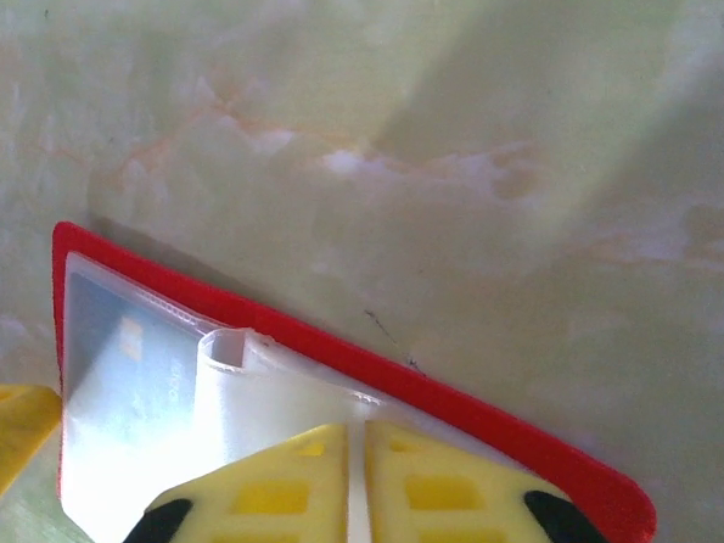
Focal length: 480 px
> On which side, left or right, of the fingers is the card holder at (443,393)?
right
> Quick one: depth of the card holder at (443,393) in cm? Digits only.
9.1
